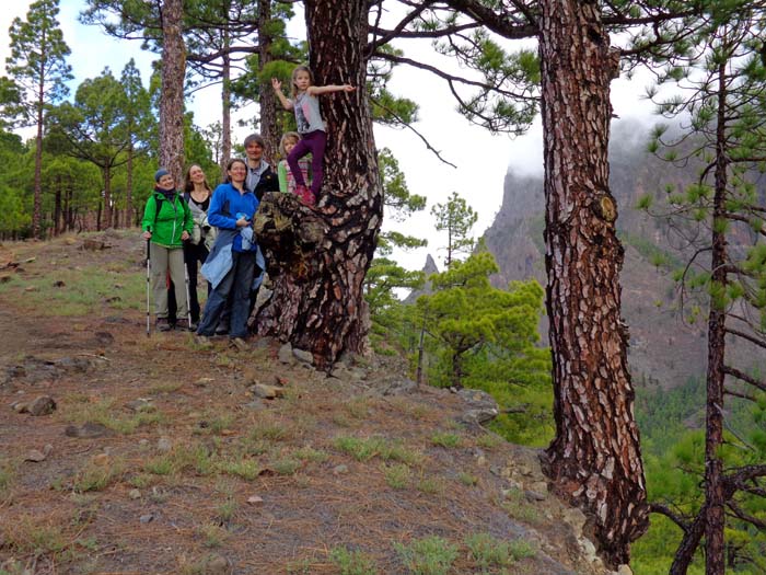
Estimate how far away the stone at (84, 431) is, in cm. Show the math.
Edges: (64, 430), (111, 430)
Physical span: about 30.2 cm
Apparent span = 111 - 64 = 47 px
Focal length: about 530 px
Distance = focal length * physical span / apparent span = 530 * 30.2 / 47 = 340.6 cm
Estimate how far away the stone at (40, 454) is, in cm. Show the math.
Edges: (24, 459), (52, 449)
Physical span: about 17.3 cm
Apparent span = sqrt((52 - 24)^2 + (459 - 449)^2) = 30 px
Distance = focal length * physical span / apparent span = 530 * 17.3 / 30 = 305.6 cm
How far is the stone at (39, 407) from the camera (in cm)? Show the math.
Edges: (26, 409), (56, 404)
Physical span: about 21.8 cm
Apparent span = sqrt((56 - 26)^2 + (409 - 404)^2) = 30 px
Distance = focal length * physical span / apparent span = 530 * 21.8 / 30 = 385.1 cm
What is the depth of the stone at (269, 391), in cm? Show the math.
Edges: (250, 388), (283, 394)
Physical span: about 28.1 cm
Apparent span = sqrt((283 - 250)^2 + (394 - 388)^2) = 34 px
Distance = focal length * physical span / apparent span = 530 * 28.1 / 34 = 438.0 cm
